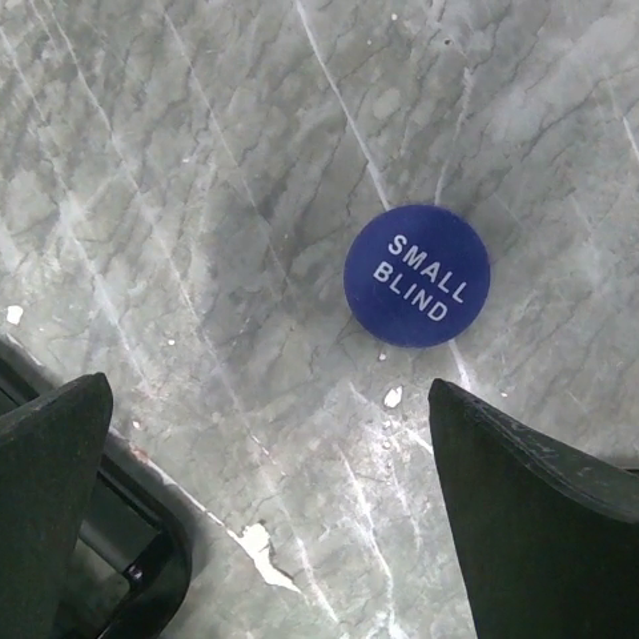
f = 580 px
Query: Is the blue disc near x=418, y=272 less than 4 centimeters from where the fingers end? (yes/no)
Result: No.
